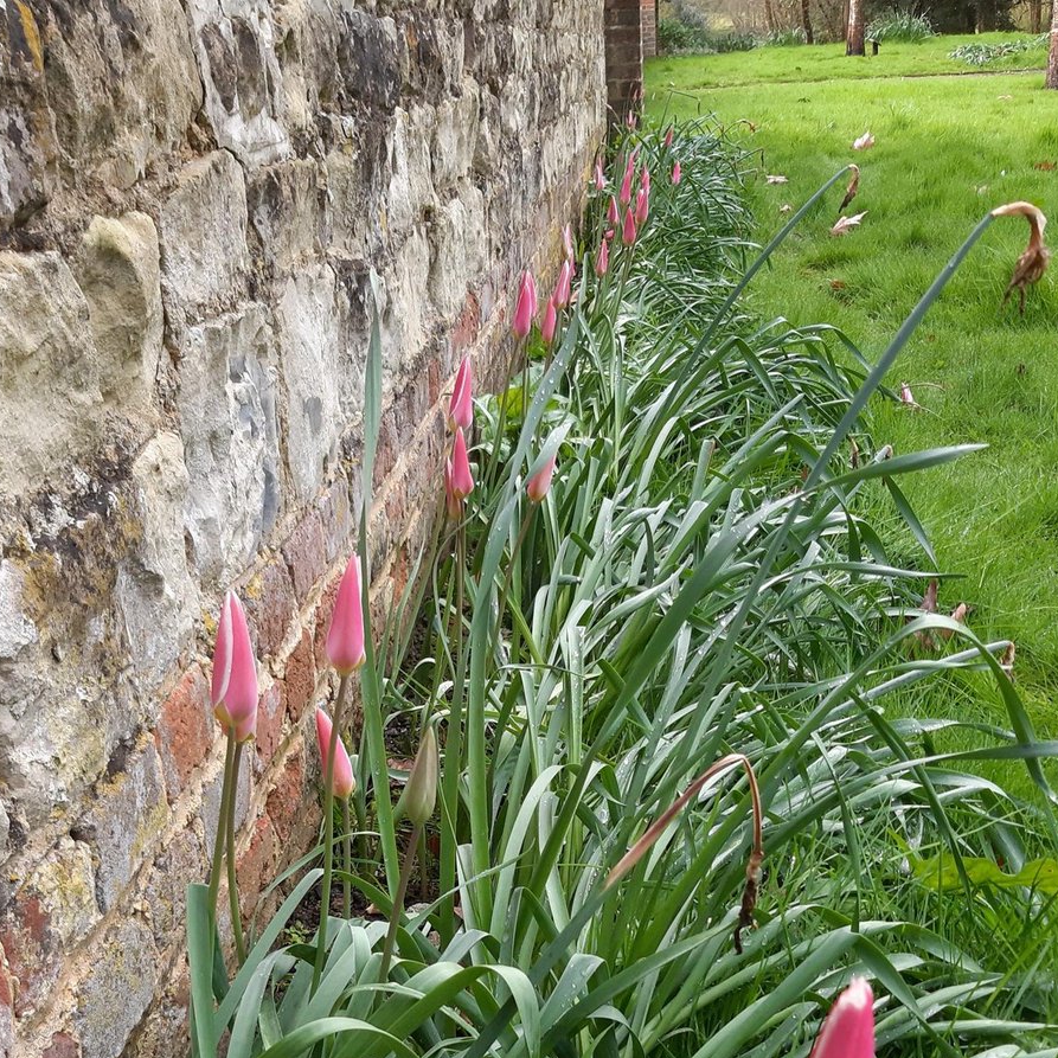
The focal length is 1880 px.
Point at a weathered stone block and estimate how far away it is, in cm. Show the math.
Position in the image: (230, 441)
Edges: (222, 585), (233, 315)
Apparent size = √((233 - 222)² + (585 - 315)²) = 270 px
Actual size ≈ 13.9 cm
Depth = focal length · actual size / apparent size = 1880 · 13.9 / 270 = 96.8 cm
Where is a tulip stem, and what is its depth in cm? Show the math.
Position in the image: (328, 834)
Edges: (312, 994), (340, 675)
Apparent size = √((340 - 312)² + (994 - 675)²) = 320 px
Actual size ≈ 14.1 cm
Depth = focal length · actual size / apparent size = 1880 · 14.1 / 320 = 82.8 cm
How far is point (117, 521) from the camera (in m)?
0.815
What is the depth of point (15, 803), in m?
0.738
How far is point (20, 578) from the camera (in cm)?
73.1
